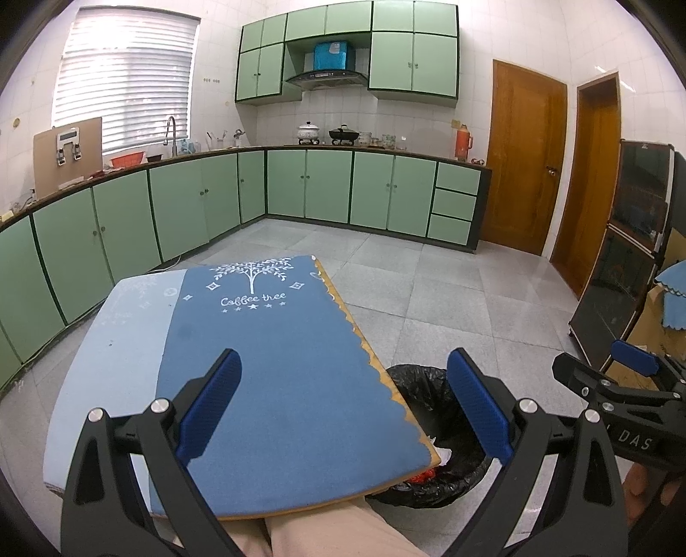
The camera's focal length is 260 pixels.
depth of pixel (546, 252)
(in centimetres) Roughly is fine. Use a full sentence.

The z-distance from the camera to pixel (546, 252) is 231 centimeters.

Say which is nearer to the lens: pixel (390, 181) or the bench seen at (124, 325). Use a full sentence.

Between pixel (390, 181) and the bench seen at (124, 325), the lens is nearest to the bench seen at (124, 325).

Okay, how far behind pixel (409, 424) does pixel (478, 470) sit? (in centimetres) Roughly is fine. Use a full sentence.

Measured from the camera, pixel (478, 470) sits behind pixel (409, 424) by 9 centimeters.

